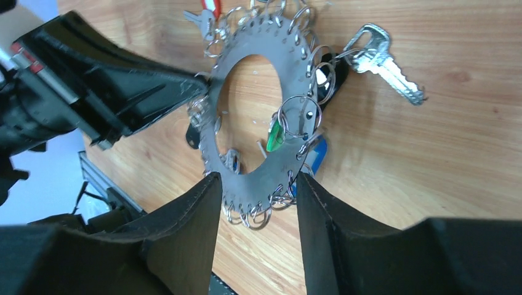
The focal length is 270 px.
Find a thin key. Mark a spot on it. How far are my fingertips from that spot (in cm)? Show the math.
Where the fingertips would meet: pixel (247, 178), depth ≈ 14.9 cm
Thin key: pixel (372, 59), depth ≈ 14.7 cm
Ahead = object depth - fingertip depth = 14.7 - 14.9 = -0.2 cm
Right of the fingertips ≈ 7.0 cm
Down from the fingertips ≈ -6.6 cm
Straight-line distance = sqrt(ahead^2 + right^2 + down^2) = sqrt((-0.2)^2 + 7.0^2 + (-6.6)^2) = 9.6 cm
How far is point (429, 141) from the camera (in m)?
0.139
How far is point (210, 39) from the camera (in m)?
0.238
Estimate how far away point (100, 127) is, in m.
0.225
